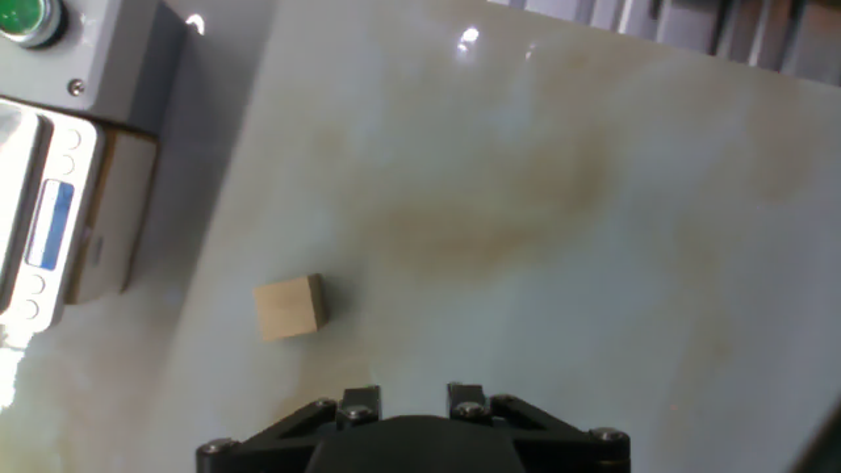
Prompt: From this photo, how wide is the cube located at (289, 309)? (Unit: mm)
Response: I'd say 36 millimetres.

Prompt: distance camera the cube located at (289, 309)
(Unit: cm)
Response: 31.7 centimetres.

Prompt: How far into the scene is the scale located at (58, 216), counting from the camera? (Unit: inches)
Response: 10.9 inches.

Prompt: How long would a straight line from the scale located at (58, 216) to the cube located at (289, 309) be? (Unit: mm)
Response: Close to 116 millimetres.

